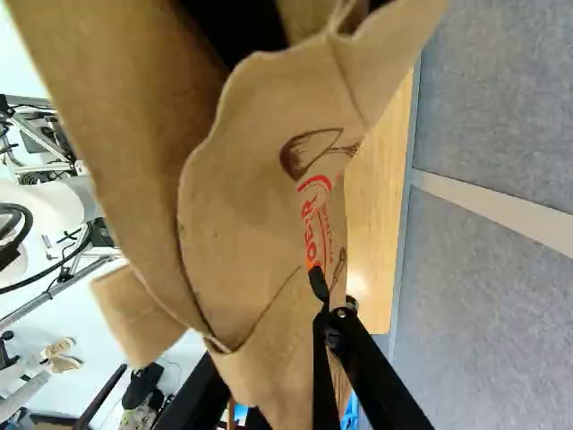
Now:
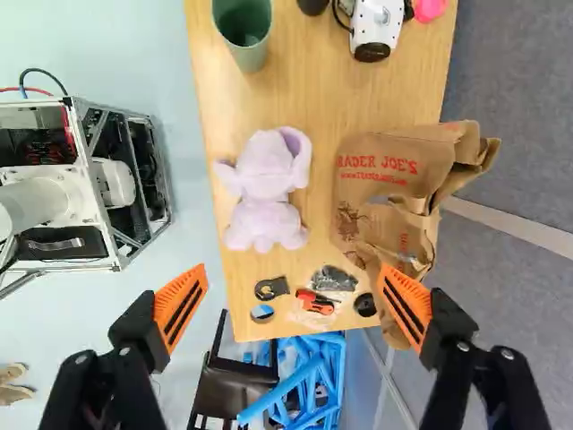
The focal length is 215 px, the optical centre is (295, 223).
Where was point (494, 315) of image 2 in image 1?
[479, 337]
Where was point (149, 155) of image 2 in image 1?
hidden
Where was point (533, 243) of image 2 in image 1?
[523, 234]
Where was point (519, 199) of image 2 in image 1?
[506, 169]
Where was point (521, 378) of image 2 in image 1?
on the gripper
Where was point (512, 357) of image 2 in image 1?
on the gripper
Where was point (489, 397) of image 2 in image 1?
on the gripper
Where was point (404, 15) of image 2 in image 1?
out of view
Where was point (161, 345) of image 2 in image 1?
on the gripper
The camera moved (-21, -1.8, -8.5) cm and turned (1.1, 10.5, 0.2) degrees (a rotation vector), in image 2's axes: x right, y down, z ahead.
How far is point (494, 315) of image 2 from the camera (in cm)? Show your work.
In image 1: (479, 337)
Lens distortion: too large to triangulate
Depth by eye: about 45.2 cm
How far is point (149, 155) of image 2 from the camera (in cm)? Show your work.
In image 1: hidden, so can't triangulate
Depth by eye: about 94.8 cm
